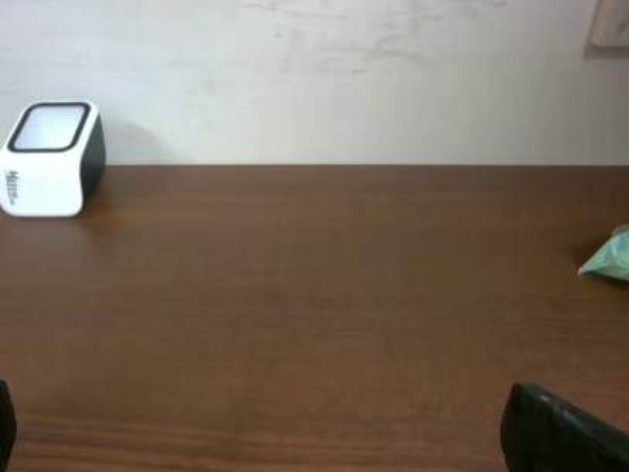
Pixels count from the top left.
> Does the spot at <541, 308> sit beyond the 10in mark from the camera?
Yes.
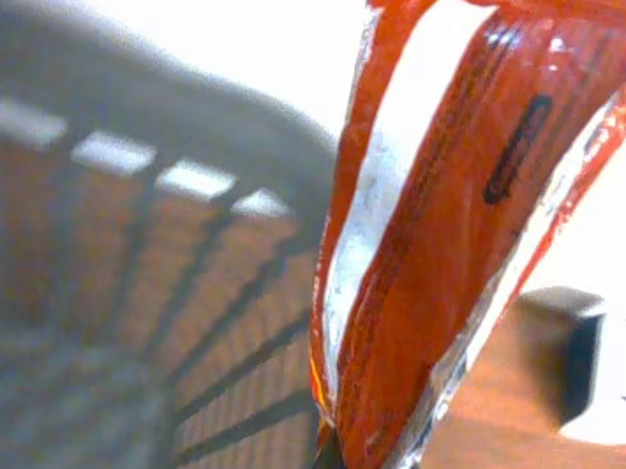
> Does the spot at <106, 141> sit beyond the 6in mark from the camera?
Yes.
